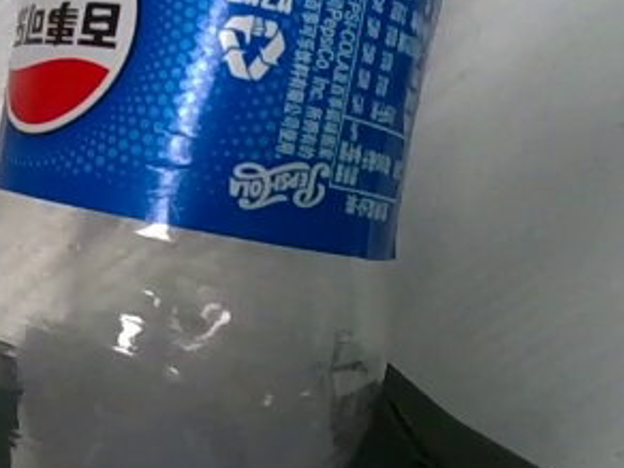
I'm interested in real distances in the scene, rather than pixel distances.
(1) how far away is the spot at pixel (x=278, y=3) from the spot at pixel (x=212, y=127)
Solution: About 1.7 cm.
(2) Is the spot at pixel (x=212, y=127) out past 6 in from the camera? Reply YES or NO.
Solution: NO.
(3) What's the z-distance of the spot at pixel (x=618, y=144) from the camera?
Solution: About 15.2 cm.
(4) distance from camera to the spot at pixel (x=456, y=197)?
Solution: About 15.2 cm.
